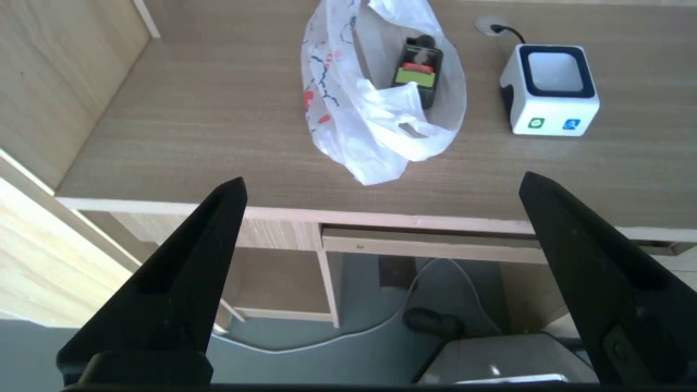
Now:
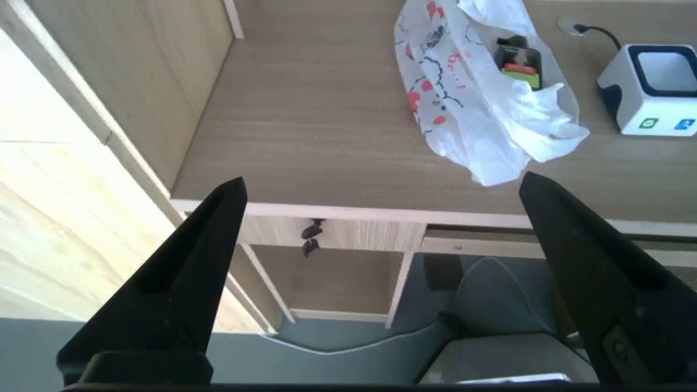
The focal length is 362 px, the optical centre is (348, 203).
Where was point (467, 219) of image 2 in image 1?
[345, 217]
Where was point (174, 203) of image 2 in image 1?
[62, 201]
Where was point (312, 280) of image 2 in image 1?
[260, 279]
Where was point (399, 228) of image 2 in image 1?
[292, 227]
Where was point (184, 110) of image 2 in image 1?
[75, 109]
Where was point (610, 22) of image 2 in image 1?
[528, 22]
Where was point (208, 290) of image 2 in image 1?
on the gripper
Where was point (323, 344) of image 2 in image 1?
[272, 343]
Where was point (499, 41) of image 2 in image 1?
[408, 41]
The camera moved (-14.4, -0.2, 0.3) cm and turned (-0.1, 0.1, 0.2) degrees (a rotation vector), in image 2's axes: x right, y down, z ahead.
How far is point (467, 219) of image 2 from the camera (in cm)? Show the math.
In image 1: (345, 217)
Lens distortion: small
Corrected for the turn = (345, 217) rotated by (0.1, -0.1, -0.2) degrees = (344, 216)
Disparity in x = 344 - 467 = -123 px
Pixels from centre = 344 - 348 = -4 px
Depth = (focal length * move right - pixels from centre * move ahead) / disparity = (362 * (-14.4) - (-4) * 0.3) / (-123) = (-5212.8 - (-1.2)) / (-123) = -5211.6 / (-123) = 42.4 cm
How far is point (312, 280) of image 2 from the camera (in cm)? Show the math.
In image 1: (260, 279)
Lens distortion: small
Corrected for the turn = (260, 279) rotated by (0.1, -0.1, -0.2) degrees = (260, 279)
Disparity in x = 260 - 312 = -52 px
Pixels from centre = 260 - 348 = -88 px
Depth = (focal length * move right - pixels from centre * move ahead) / disparity = (362 * (-14.4) - (-88) * 0.3) / (-52) = (-5212.8 - (-26.4)) / (-52) = -5186.4 / (-52) = 99.7 cm
